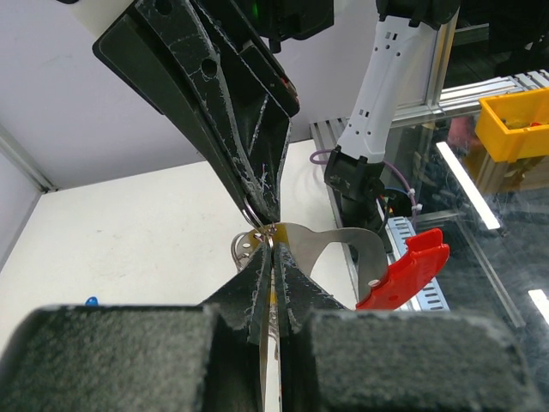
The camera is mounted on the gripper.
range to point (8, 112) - 74.1cm
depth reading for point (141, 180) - 80.9cm
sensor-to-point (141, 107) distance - 74.8cm
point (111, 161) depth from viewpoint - 86.0cm
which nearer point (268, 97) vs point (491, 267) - point (268, 97)
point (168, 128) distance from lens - 79.5cm
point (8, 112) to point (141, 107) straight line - 29.6cm
